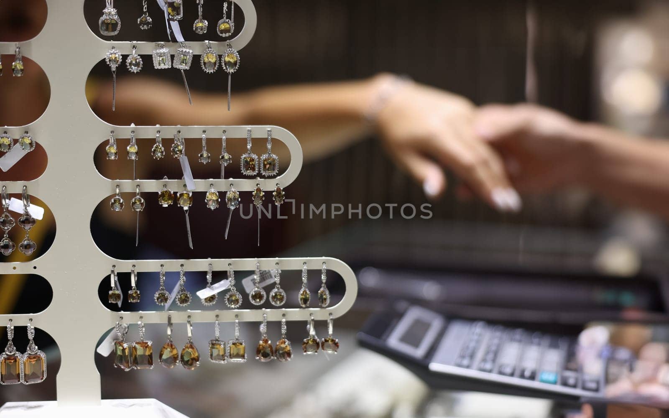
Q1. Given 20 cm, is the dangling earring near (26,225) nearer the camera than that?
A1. No.

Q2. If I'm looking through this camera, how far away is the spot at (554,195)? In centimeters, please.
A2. I'd estimate 65.5 cm.

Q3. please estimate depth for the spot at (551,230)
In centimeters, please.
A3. Around 65.8 cm.

